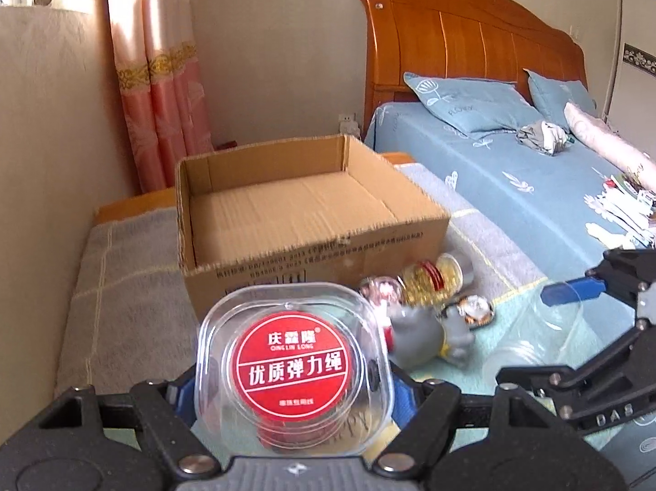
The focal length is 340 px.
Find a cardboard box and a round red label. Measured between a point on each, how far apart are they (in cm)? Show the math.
Cardboard box: at (296, 209), depth ≈ 42.6 cm
Round red label: at (291, 363), depth ≈ 11.9 cm
Difference across the image ≈ 12.3 cm
Depth difference = 42.6 - 11.9 = 30.7 cm
Distance = √(difference across the image² + depth difference²) = √(12.3² + 30.7²) = 33.1 cm
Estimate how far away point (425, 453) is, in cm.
6.2
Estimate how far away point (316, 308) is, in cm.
13.9
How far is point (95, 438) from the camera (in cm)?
6.1
